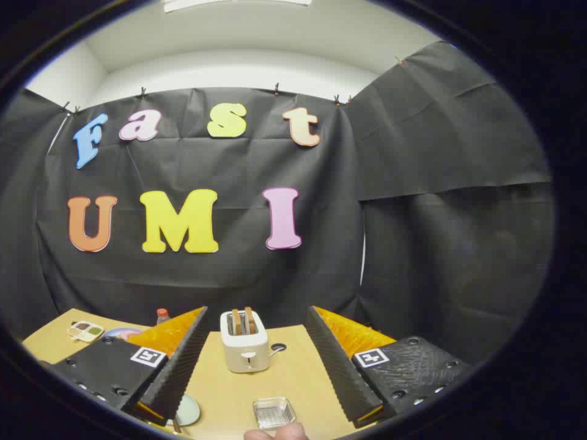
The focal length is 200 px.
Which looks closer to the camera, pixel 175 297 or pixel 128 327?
pixel 128 327

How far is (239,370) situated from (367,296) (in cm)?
73.7

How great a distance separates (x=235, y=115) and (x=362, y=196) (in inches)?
33.14

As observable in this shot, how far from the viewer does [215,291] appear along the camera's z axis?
75.1 centimetres

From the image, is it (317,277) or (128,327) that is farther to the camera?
(317,277)

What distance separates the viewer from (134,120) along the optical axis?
66.3 centimetres

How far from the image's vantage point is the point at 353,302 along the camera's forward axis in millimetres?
933

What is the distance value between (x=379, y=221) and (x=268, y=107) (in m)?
0.946

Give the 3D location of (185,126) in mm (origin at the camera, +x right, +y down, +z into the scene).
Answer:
(-522, -554, 779)

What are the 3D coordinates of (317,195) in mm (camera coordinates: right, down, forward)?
(121, -139, 961)

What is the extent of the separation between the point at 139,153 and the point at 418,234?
4.298 feet

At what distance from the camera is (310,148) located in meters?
1.003

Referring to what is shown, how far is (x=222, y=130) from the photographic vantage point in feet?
2.813

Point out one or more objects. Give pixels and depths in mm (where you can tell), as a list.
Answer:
- table (293, 373)
- tray (86, 330)
- bottle (162, 315): 396 mm
- small wire-mesh holder (274, 412)
- plate (186, 410)
- toaster (244, 342): 391 mm

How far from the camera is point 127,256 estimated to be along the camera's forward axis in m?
0.612

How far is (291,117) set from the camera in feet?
3.263

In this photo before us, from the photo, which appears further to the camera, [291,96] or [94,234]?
[291,96]

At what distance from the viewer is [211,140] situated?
0.826 metres
